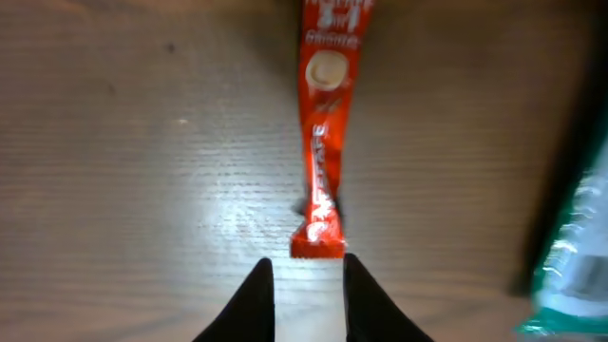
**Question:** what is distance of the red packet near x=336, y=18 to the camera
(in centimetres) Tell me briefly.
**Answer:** Maybe 13.5 cm.

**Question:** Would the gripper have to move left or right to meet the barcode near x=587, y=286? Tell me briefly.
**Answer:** Right, that's it.

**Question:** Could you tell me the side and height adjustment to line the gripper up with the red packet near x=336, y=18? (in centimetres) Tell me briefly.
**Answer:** Slide 1.5 cm right and 7.6 cm up.

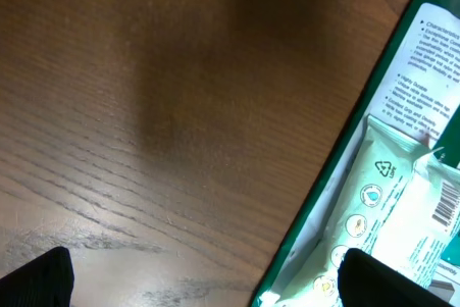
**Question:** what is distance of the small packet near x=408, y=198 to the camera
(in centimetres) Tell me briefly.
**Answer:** Maybe 18.6 cm.

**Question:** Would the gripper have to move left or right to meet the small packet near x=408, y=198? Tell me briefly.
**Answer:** Right, that's it.

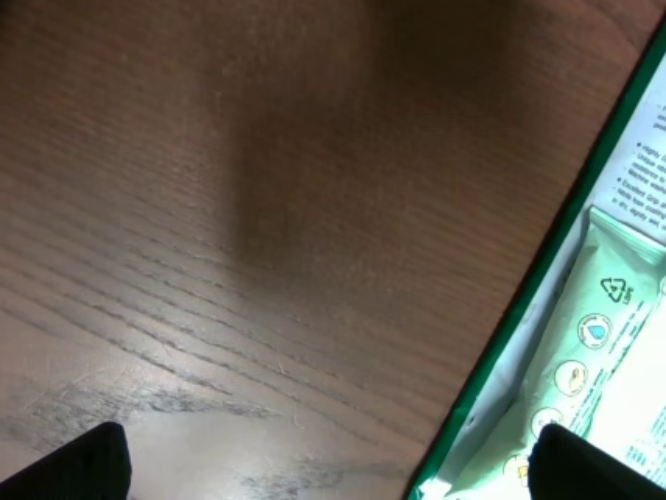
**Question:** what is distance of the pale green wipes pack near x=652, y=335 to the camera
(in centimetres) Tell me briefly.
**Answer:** Maybe 18.3 cm.

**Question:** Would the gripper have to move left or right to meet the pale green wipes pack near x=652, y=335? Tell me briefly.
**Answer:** Right, that's it.

